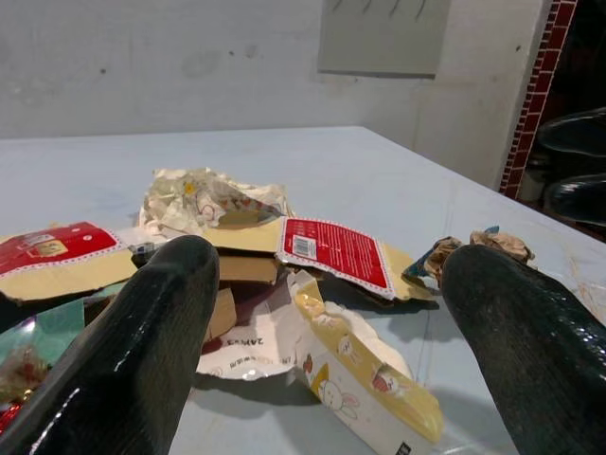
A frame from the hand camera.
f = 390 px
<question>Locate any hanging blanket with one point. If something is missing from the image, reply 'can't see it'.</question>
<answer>can't see it</answer>
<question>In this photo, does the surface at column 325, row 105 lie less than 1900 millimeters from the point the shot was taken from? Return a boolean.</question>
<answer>True</answer>
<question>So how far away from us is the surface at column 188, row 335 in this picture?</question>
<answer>80 millimeters</answer>
